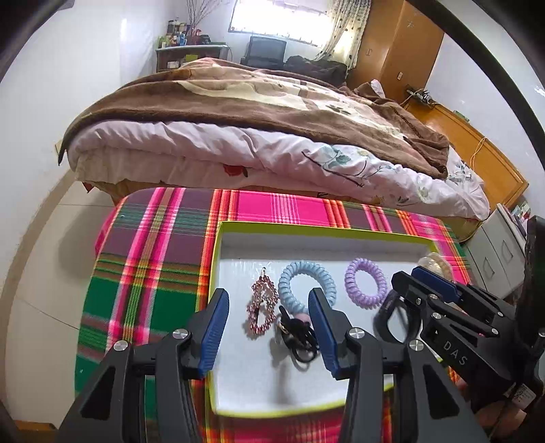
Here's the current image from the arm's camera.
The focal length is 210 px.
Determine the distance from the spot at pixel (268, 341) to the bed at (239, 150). 0.428 m
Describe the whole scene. A white tray with a green rim sits on a colorful plaid cloth, holding coil hair ties and other small items, with black gripper parts in front of it. Behind it is a bed with a brown striped blanket over patterned bedding. A window with a curtain and a desk area are at the back of the room.
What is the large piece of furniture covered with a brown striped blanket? A bed
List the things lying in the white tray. Coil hair ties, a reddish beaded item, black items
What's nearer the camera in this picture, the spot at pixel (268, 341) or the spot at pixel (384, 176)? the spot at pixel (268, 341)
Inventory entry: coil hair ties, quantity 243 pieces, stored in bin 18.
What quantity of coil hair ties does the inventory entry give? 243 pieces
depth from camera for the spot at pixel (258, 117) 0.511 m
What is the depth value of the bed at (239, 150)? 0.459 m
